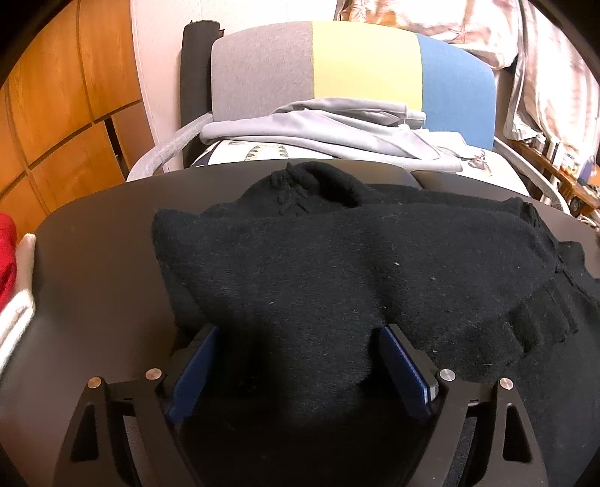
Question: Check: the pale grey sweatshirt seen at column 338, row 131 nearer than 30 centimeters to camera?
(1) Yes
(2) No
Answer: (2) No

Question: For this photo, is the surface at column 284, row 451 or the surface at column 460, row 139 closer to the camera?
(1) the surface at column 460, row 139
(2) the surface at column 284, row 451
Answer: (2) the surface at column 284, row 451

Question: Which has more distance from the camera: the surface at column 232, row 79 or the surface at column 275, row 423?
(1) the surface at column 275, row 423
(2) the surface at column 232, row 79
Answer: (2) the surface at column 232, row 79

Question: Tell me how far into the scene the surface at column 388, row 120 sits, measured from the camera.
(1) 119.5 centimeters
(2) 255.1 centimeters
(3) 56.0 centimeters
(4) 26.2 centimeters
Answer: (3) 56.0 centimeters

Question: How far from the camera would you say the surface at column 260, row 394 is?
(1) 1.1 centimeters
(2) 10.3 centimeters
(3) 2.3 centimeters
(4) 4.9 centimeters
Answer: (2) 10.3 centimeters

